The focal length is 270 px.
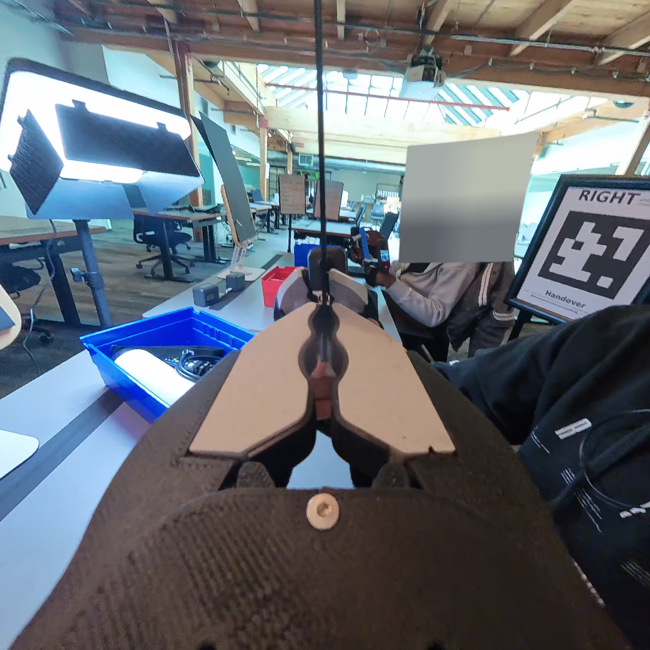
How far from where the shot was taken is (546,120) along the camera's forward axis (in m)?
4.851

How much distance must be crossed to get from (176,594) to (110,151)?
50.3 cm

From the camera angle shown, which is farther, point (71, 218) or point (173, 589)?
point (71, 218)

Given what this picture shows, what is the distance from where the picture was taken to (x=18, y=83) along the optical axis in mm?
315

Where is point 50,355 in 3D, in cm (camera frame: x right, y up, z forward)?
(-174.3, -19.7, 173.0)

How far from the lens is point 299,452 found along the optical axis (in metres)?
0.073

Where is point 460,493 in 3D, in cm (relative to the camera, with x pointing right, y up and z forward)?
(2.8, -3.5, 5.6)

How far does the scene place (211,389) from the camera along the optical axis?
3.13 inches

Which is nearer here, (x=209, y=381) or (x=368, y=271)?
(x=209, y=381)

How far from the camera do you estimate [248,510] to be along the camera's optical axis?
0.050 m

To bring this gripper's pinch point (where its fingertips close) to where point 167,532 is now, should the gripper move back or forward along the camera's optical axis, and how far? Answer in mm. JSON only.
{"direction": "back", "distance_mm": 97}

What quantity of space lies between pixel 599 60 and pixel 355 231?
17.709ft

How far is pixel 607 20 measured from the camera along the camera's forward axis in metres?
3.317

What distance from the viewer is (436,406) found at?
0.248ft

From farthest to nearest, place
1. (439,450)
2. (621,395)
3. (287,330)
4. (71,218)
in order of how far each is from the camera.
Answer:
(71,218) → (621,395) → (287,330) → (439,450)

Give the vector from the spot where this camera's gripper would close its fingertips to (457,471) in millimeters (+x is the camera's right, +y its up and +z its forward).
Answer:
(30, -42, -84)

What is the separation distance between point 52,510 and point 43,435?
14.3 cm

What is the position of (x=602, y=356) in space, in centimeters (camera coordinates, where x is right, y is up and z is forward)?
(32.3, -3.7, 31.7)

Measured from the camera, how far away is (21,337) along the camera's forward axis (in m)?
1.881

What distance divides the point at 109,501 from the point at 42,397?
24.52 inches

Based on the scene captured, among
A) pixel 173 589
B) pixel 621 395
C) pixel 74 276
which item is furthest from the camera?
pixel 74 276

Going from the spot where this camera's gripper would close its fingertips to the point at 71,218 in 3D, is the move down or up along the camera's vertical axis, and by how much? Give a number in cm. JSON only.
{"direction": "up", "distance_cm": 20.6}

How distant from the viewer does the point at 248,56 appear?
4159mm

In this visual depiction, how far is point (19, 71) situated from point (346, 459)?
0.529 meters

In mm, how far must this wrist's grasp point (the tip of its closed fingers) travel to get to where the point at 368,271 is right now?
970

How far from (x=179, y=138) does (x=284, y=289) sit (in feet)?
1.446

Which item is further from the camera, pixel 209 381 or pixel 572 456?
pixel 572 456
